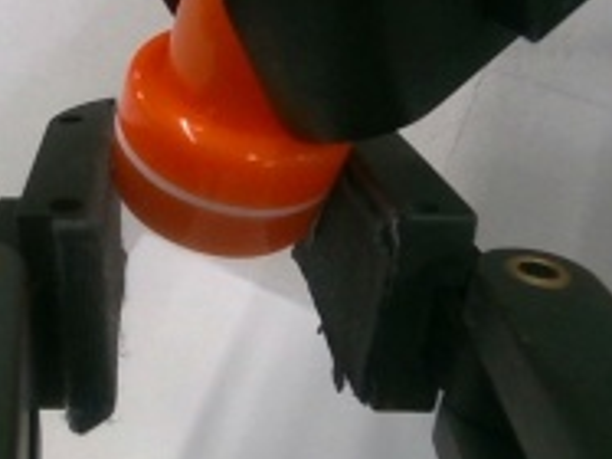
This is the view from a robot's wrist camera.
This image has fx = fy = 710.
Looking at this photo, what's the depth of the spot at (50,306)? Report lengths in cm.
7.0 cm
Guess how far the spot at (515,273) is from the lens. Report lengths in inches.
3.1 in
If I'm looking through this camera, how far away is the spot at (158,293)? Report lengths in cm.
17.2 cm
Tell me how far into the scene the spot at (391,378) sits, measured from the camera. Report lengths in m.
0.088 m
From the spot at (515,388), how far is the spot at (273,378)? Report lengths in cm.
10.3 cm
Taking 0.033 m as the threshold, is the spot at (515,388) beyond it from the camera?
Yes
